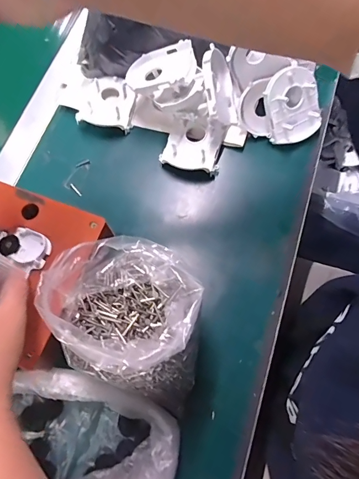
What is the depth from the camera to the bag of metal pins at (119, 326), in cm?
32.0
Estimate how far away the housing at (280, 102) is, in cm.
43.7
